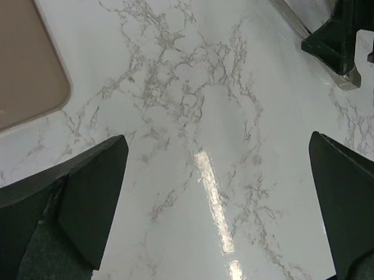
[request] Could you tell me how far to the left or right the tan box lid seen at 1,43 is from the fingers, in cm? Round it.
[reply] 22 cm left
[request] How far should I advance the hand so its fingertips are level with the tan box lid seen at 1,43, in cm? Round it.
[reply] 17 cm
